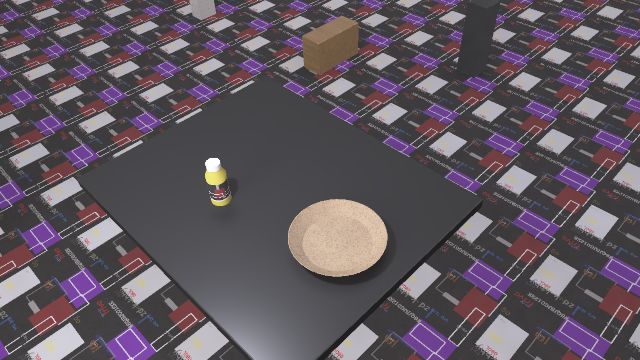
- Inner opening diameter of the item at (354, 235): 19.5 centimetres
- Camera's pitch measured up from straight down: 46°
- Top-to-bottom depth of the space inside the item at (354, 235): 2.2 centimetres
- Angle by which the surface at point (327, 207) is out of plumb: 50°
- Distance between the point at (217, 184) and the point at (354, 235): 30.5 centimetres
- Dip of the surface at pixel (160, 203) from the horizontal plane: 0°
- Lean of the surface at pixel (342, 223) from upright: 90°
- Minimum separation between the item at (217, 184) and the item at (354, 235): 16.7 centimetres
